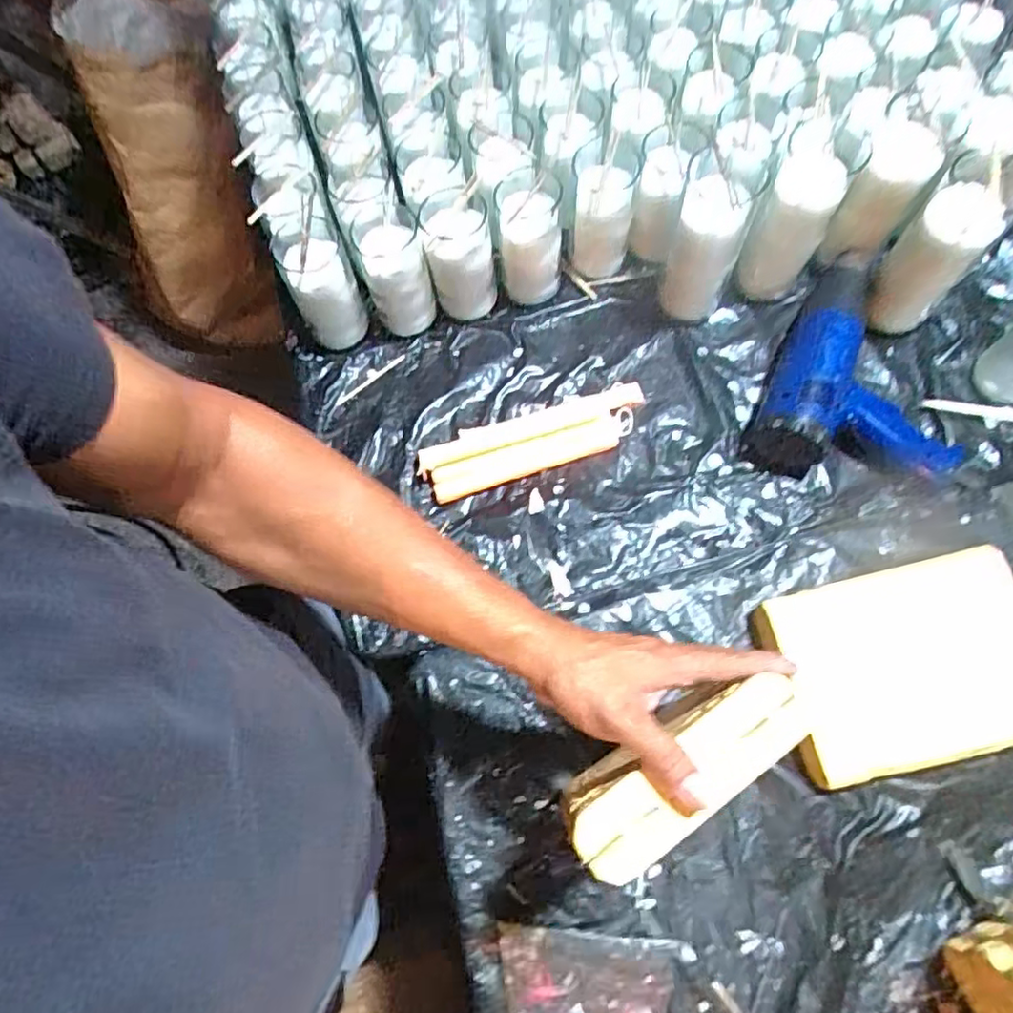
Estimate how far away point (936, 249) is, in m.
0.59
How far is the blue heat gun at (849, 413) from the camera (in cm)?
62.2
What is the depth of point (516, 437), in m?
0.63
